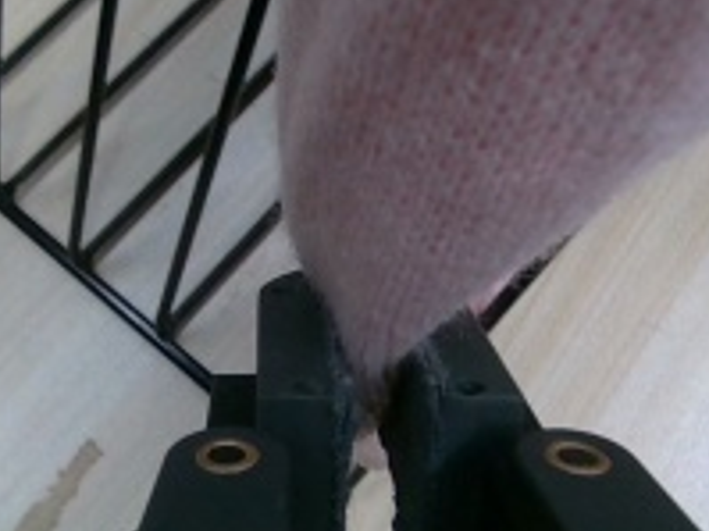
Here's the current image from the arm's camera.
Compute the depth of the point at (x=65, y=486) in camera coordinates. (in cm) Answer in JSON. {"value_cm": 19.5}
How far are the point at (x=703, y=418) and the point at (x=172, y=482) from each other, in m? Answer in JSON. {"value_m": 0.184}
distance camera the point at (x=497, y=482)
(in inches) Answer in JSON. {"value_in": 3.0}
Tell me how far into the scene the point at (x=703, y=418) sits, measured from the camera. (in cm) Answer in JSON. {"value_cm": 21.4}
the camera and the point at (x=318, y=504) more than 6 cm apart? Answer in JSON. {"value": true}
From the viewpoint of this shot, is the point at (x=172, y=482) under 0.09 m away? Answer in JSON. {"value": true}
